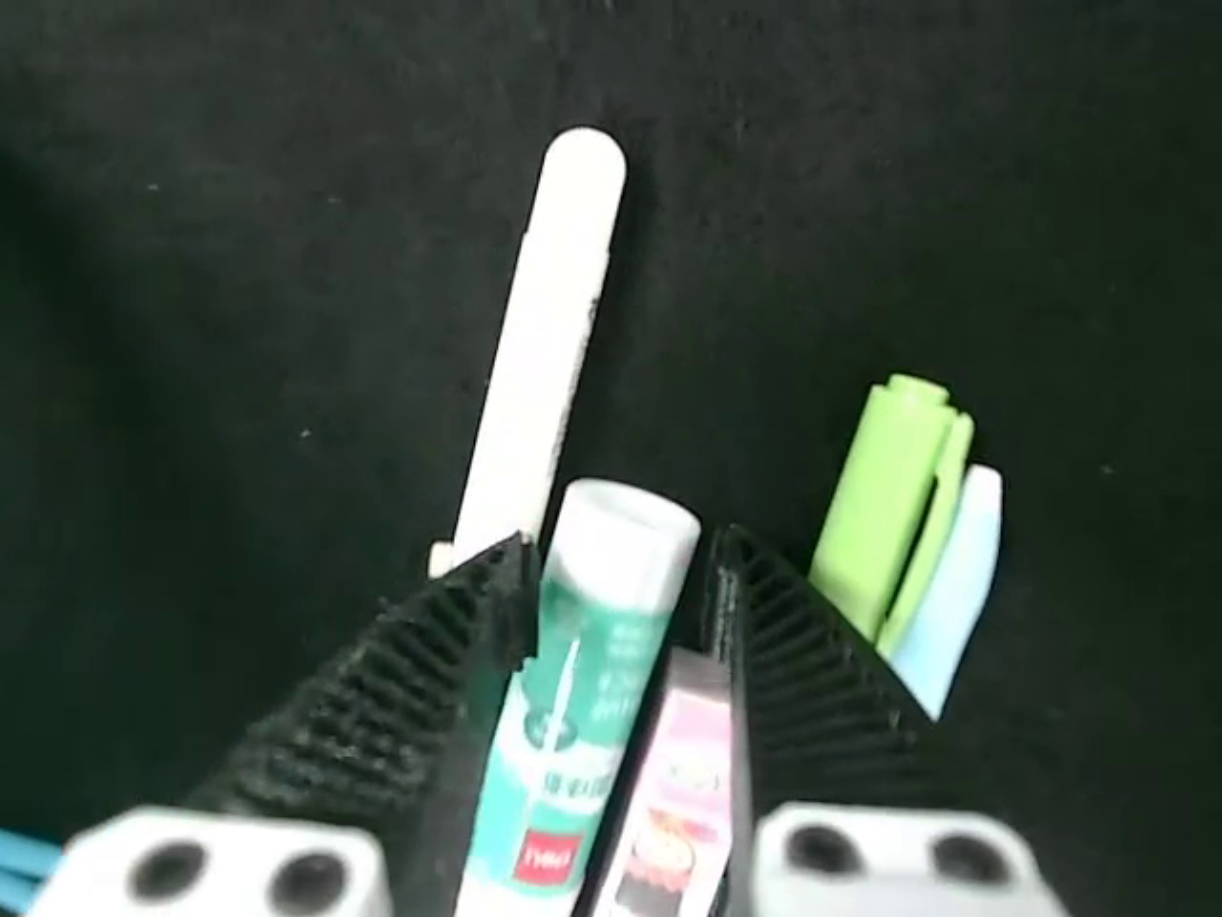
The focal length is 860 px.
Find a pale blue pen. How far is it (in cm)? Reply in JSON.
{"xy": [927, 658], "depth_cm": 13.1}
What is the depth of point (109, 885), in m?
0.071
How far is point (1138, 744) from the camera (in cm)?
13.9
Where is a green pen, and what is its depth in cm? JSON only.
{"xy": [909, 444], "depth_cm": 12.1}
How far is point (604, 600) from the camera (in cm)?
12.4
